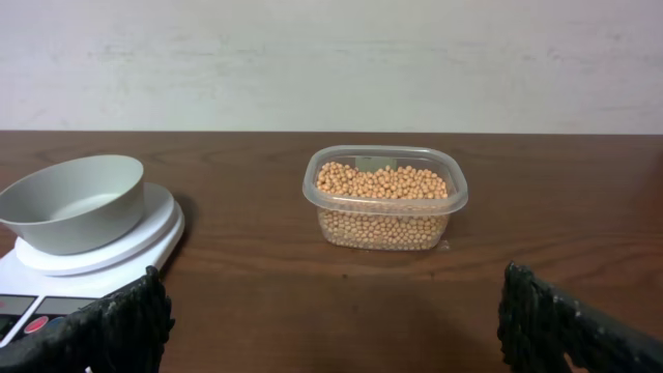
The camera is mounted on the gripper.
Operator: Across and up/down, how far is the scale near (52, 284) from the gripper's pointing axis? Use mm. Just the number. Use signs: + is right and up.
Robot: (-242, -129)
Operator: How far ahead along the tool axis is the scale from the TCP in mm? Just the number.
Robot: 155
